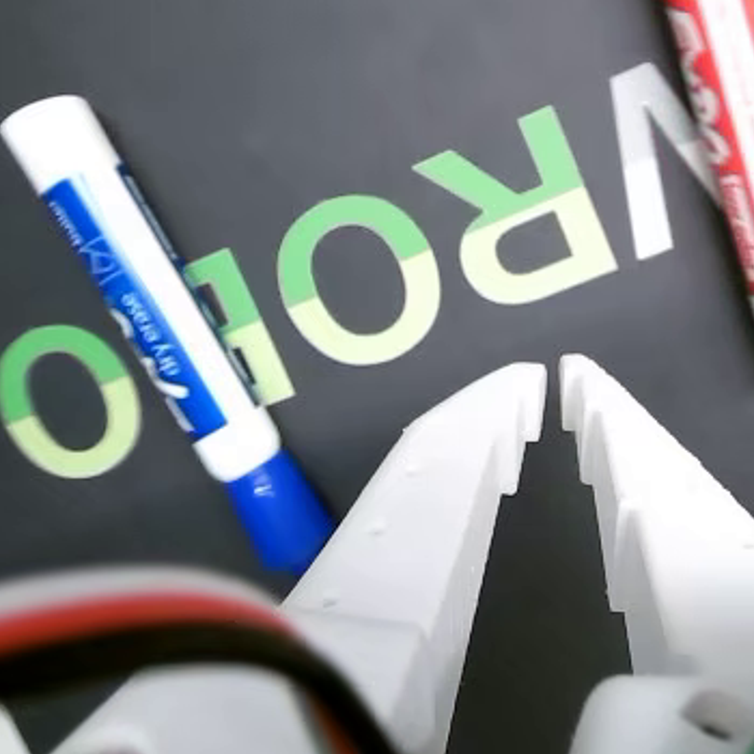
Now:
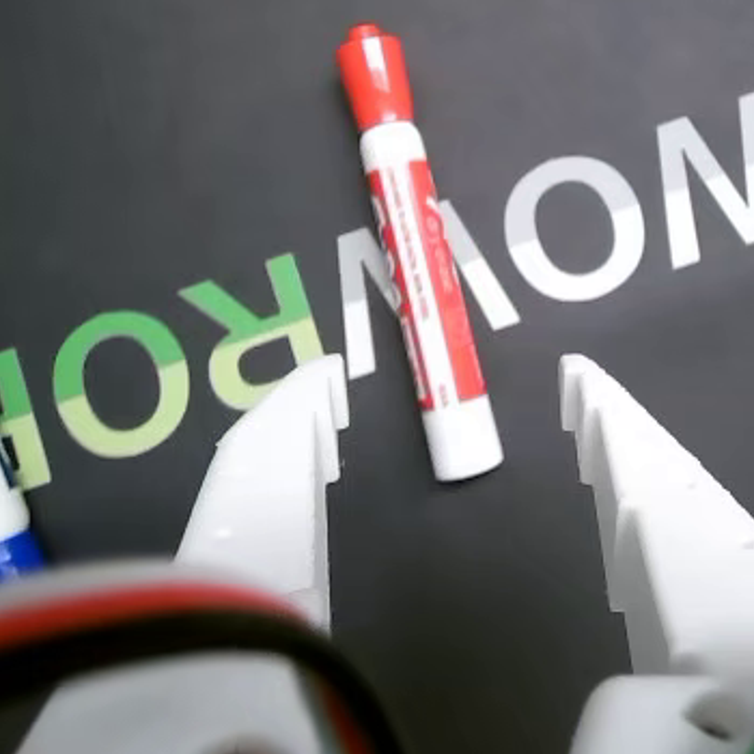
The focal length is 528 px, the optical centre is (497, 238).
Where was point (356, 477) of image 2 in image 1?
[658, 376]
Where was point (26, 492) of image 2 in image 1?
[269, 409]
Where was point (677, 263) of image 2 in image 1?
out of view
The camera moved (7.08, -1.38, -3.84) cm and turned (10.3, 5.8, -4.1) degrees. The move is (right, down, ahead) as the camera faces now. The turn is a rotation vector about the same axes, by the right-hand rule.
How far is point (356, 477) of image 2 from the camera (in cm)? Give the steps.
Same point in image 1: (658, 376)
Lens distortion: small
With the camera's turn undone = (658, 376) rotated by (-10.3, -5.8, 4.1) degrees = (596, 489)
Disparity in x = 596 - 356 = 240 px
Pixels from centre = 596 - 497 = 99 px
Depth = (focal length * move right - pixels from centre * move ahead) / disparity = (528 * 7.08 - 99 * (-3.84)) / 240 = (3738.24 - (-380.16)) / 240 = 4118.4 / 240 = 17.2 cm
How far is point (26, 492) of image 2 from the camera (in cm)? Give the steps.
Same point in image 1: (269, 409)
Lens distortion: small
With the camera's turn undone = (269, 409) rotated by (-10.3, -5.8, 4.1) degrees = (163, 513)
Disparity in x = 163 - 26 = 137 px
Pixels from centre = 163 - 497 = -334 px
Depth = (focal length * move right - pixels from centre * move ahead) / disparity = (528 * 7.08 - (-334) * (-3.84)) / 137 = (3738.24 - 1282.56) / 137 = 2455.68 / 137 = 17.9 cm
